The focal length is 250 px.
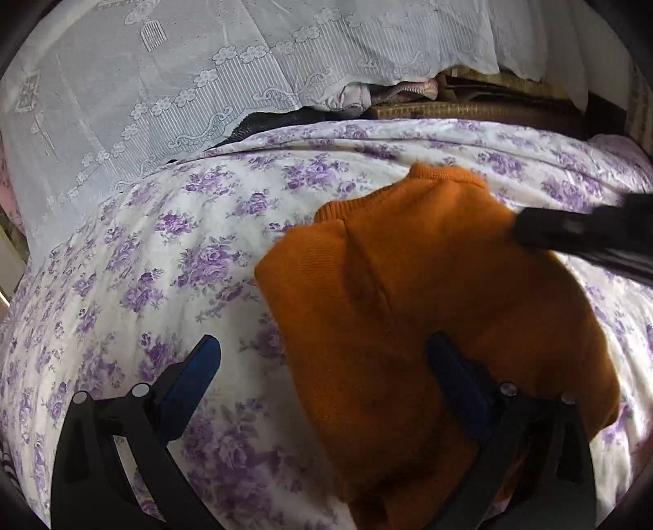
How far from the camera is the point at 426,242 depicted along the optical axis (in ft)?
0.409

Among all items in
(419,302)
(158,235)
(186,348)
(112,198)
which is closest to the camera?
(419,302)

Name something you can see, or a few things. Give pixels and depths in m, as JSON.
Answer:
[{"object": "orange knitted garment", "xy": [408, 285], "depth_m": 0.117}]

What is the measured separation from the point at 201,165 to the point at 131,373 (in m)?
0.335

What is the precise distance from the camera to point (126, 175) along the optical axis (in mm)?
467

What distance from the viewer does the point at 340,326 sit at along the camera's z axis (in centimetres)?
11.7

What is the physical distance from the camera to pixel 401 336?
0.361 feet

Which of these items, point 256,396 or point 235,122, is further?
point 235,122

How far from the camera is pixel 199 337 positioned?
15.2cm

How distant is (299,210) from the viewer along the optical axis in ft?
0.787

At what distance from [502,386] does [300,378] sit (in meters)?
0.083

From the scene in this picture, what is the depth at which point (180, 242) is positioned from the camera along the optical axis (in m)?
0.235

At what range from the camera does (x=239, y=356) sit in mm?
139

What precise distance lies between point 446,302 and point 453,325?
1.2 cm

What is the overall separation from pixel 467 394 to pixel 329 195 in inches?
8.47

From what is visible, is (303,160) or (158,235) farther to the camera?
(303,160)

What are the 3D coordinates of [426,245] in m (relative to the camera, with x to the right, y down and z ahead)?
(0.055, -0.012, 0.124)

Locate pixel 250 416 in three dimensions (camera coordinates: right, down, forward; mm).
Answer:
(-38, 78, 111)
